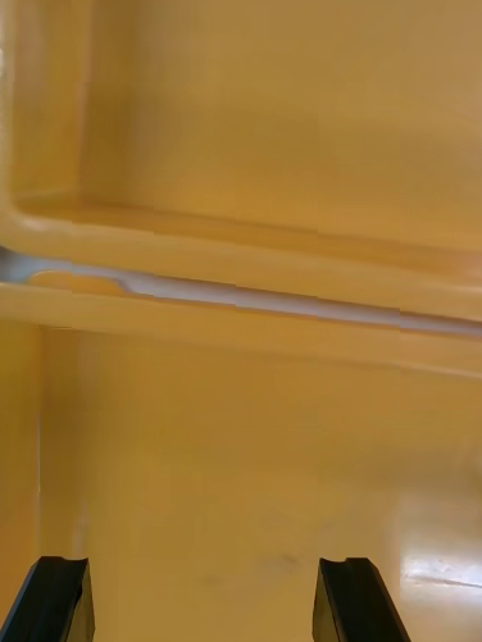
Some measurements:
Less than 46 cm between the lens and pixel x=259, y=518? Yes
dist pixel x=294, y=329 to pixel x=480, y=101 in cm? Roughly 13.6 cm
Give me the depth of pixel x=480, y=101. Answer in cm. Roughly 22.8 cm
